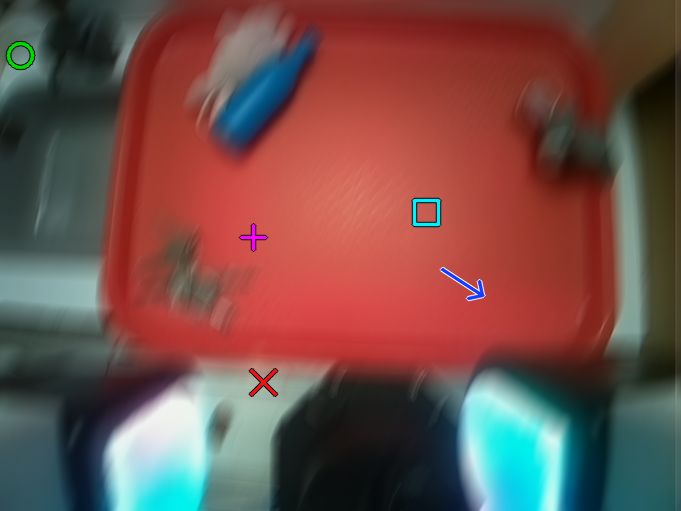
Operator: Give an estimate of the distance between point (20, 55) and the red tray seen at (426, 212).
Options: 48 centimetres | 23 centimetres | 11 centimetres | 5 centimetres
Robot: 48 centimetres
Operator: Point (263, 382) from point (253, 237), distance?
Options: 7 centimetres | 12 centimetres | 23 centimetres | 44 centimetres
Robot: 12 centimetres
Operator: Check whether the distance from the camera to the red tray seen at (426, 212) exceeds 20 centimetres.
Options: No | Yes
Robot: Yes
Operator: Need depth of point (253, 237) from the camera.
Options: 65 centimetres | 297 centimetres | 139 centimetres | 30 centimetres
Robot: 30 centimetres
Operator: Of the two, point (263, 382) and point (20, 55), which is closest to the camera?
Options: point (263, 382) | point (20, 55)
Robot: point (263, 382)
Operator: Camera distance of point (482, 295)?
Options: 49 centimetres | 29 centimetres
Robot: 29 centimetres
